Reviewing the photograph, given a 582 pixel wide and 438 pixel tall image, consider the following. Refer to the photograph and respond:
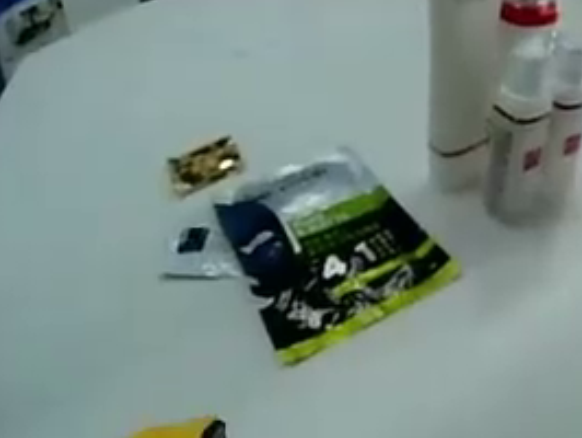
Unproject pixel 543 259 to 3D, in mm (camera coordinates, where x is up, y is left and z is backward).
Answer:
(-25, -154, -253)

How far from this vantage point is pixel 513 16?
24.1cm

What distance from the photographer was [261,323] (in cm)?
26.7

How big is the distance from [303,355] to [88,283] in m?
0.182

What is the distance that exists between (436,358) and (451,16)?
188 millimetres

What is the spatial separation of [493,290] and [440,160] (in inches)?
3.92

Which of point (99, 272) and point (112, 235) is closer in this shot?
point (99, 272)

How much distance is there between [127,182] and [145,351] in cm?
18.6

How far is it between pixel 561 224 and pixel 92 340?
326 millimetres

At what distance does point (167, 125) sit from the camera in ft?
1.549

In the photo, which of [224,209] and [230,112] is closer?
[224,209]

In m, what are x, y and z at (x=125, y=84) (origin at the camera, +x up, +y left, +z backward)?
(0.175, 0.240, -0.593)

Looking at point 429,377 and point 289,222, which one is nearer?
point 429,377

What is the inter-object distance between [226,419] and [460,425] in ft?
0.393

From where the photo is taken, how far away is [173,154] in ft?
1.393

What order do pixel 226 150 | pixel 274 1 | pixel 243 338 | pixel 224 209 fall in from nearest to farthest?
1. pixel 243 338
2. pixel 224 209
3. pixel 226 150
4. pixel 274 1

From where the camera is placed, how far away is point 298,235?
308mm

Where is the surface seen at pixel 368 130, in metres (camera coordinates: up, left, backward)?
(0.076, -0.065, -0.392)

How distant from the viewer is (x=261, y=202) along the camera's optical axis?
0.342 m

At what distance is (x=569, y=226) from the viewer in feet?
0.876

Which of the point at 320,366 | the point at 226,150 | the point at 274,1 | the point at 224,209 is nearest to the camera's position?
the point at 320,366

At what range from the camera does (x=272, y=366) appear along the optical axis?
0.244 m

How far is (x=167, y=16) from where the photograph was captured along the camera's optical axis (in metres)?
0.822
